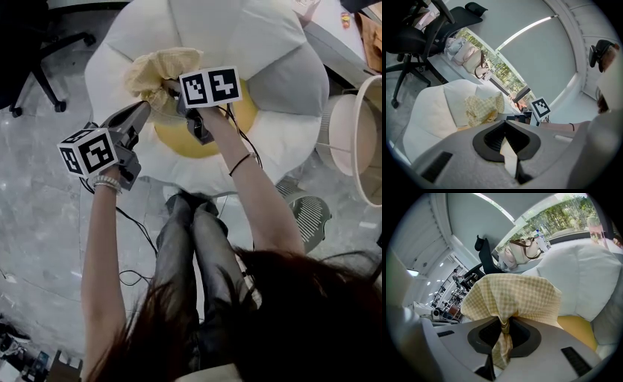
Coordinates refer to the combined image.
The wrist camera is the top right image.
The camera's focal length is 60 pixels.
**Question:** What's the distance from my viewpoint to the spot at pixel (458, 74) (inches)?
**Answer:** 20.7 in

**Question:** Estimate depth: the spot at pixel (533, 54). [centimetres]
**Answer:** 70.6 cm

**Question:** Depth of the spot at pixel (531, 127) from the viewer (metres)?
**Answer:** 0.073 m

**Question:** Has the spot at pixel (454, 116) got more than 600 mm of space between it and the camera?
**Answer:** no

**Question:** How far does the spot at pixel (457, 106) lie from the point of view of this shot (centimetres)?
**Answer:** 28.6 cm

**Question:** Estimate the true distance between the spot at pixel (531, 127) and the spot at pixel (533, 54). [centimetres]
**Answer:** 99.0 cm

